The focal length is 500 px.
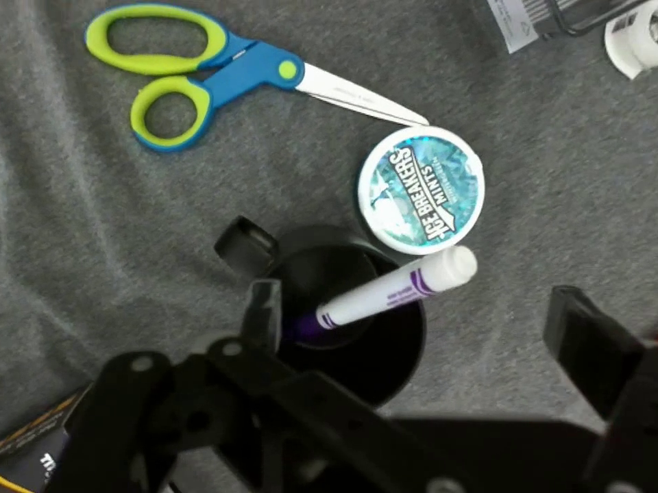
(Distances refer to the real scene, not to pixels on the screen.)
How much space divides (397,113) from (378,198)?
0.06 meters

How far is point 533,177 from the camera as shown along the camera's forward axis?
0.33 metres

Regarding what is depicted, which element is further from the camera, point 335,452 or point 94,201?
point 94,201

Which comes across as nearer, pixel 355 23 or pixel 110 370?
pixel 110 370

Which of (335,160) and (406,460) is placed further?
(335,160)

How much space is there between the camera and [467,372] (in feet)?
1.14

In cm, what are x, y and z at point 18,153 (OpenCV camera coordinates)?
(-18.5, -5.5, 29.9)

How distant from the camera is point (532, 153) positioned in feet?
1.07

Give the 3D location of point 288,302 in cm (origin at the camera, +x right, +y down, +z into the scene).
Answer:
(-2.3, 3.2, 29.1)

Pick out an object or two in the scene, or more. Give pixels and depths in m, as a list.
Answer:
- small handle (247,244): 0.236 m
- marker (393,291): 0.205 m
- round mint tin (420,191): 0.307 m

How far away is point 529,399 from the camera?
35.5 cm

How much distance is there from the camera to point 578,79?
32.4 centimetres

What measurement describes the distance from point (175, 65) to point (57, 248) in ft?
0.44

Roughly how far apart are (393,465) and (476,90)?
29.1 centimetres

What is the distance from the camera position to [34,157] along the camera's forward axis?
301 mm

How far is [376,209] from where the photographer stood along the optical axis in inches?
12.06

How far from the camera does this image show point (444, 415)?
0.35m

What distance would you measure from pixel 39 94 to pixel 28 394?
189 mm
